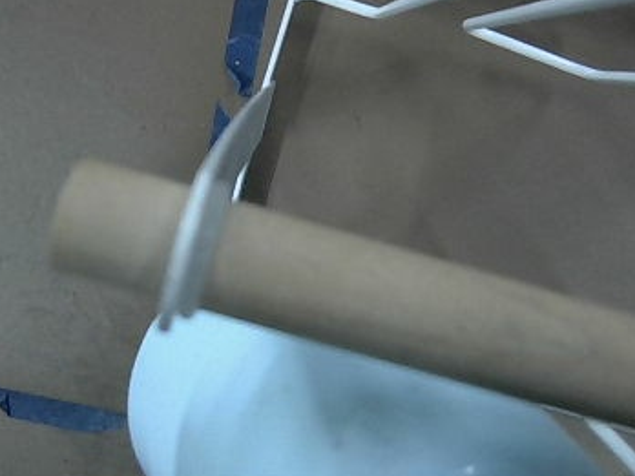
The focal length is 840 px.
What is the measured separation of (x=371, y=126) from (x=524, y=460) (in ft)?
0.500

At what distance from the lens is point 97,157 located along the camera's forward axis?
266mm

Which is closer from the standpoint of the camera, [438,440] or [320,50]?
[438,440]

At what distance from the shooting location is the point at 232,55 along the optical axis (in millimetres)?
258

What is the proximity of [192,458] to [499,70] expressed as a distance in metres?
0.156

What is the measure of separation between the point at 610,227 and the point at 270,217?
20.1 centimetres

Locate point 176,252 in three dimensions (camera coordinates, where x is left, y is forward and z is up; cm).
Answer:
(1.5, 9.0, -0.2)

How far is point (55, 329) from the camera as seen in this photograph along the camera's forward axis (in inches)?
11.05

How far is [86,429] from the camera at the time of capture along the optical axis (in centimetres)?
28.9

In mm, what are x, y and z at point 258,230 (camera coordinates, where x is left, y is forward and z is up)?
(6, 92, 1)

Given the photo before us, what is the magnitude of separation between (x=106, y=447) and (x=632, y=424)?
0.736 feet

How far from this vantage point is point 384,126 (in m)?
0.263

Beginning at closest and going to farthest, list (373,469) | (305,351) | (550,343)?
(550,343), (373,469), (305,351)

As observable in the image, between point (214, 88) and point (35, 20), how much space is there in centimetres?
5.9

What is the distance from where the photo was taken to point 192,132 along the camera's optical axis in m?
0.264

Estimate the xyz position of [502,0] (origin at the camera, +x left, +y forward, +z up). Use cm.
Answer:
(-5.6, 25.2, 7.2)

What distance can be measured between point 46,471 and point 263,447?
7.00 inches

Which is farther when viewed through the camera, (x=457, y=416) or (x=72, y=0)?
(x=72, y=0)

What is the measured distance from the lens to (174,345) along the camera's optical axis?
18.4 cm

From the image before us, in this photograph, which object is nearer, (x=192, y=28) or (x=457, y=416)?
(x=457, y=416)

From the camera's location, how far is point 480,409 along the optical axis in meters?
0.133

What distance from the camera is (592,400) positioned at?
99mm

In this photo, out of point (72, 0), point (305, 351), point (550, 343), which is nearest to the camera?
point (550, 343)
